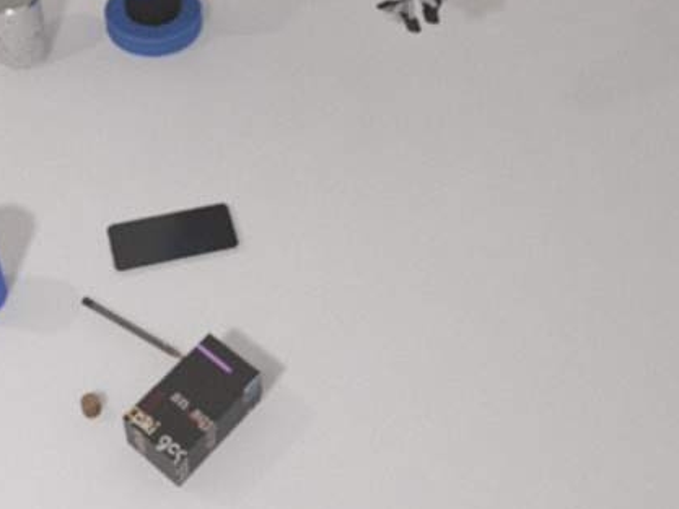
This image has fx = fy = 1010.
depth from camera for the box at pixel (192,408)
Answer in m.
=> 1.05 metres.
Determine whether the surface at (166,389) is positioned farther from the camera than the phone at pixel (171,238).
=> No.
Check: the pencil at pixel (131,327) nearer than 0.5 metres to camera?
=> No.
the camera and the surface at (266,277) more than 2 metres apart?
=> No.
